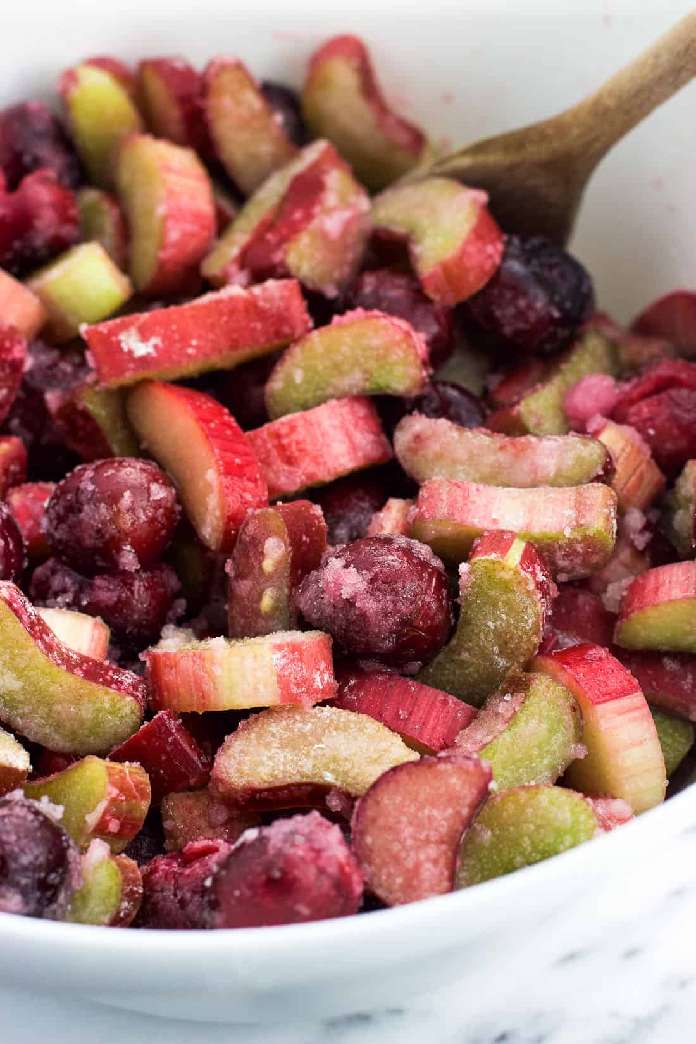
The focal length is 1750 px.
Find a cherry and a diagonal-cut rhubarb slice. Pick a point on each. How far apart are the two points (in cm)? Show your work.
Cherry: pixel (381, 599), depth ≈ 22.6 cm
Diagonal-cut rhubarb slice: pixel (199, 334), depth ≈ 25.9 cm
Offset in the image plane ≈ 4.6 cm
Depth offset = 25.9 − 22.6 = 3.3 cm
Total distance = √(offset in the image plane² + depth offset²) = √(4.6² + 3.3²) = 5.7 cm
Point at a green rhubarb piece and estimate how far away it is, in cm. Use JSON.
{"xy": [496, 455], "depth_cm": 25.0}
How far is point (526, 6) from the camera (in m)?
0.294
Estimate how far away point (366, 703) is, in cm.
22.8
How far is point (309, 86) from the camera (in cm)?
30.1
